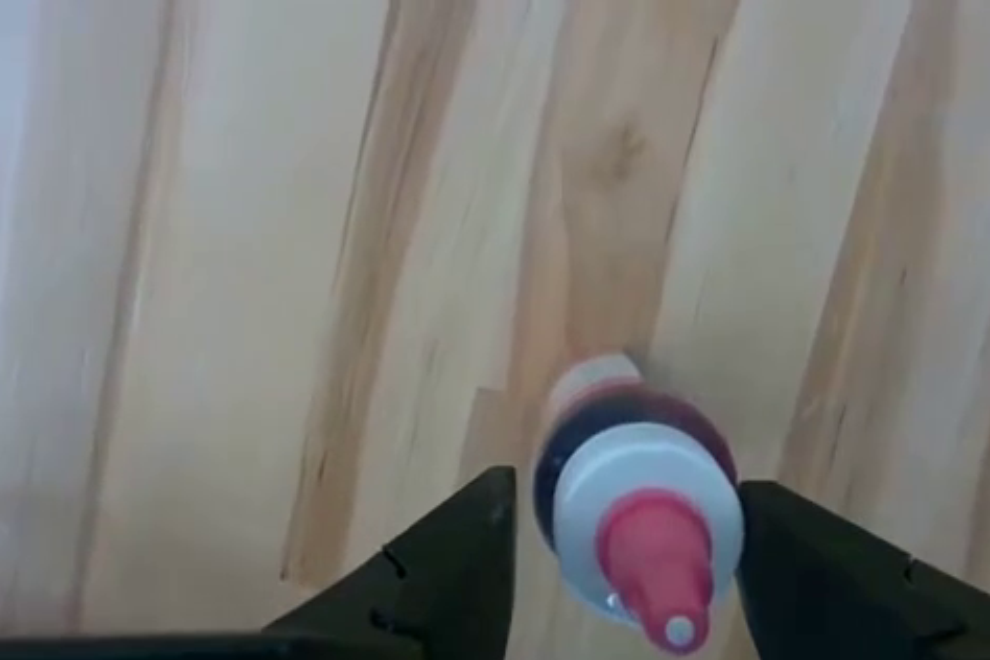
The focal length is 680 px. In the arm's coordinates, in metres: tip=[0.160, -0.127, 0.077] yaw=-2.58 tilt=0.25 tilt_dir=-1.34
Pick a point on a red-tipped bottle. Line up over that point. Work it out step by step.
Red-tipped bottle: pixel (644, 508)
Going straight down, the gripper lands at: (630, 500)
Gap right in the image ≈ -0.002 m
Gap up in the image ≈ 0.005 m
Image right, in the arm's axes = (cos(yaw), sin(yaw)) = (cos(-2.58), sin(-2.58)) = (-0.846, -0.533)
Image up, in the arm's axes = (-sin(yaw), cos(yaw)) = (0.533, -0.846)
Move = gap right × image right + gap up × image up = -0.002 × (-0.846, -0.533) + 0.005 × (0.533, -0.846) = (0.004, -0.003) m
Target = tip + move = (0.160, -0.127) + (0.004, -0.003) = (0.164, -0.130) m
Length of the move = √(0.004² + (-0.003)²) = 0.005 m
Lined up to begin with (within 0.02 m)? 0.005 < 0.02, so yes
